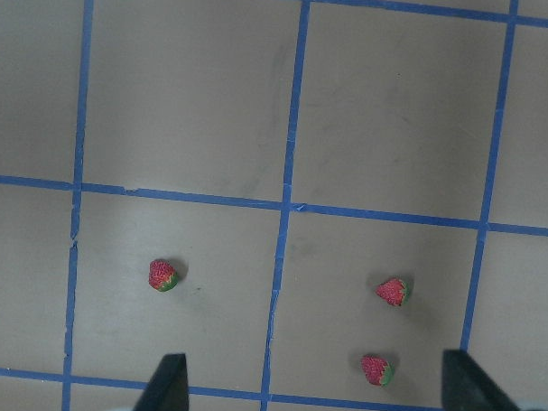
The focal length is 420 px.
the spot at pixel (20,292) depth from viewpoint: 50 cm.
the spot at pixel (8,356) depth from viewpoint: 51 cm.
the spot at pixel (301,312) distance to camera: 51 cm.
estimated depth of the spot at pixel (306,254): 50 cm.
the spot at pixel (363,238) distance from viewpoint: 50 cm.
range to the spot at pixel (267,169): 49 cm.
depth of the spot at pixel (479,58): 48 cm.
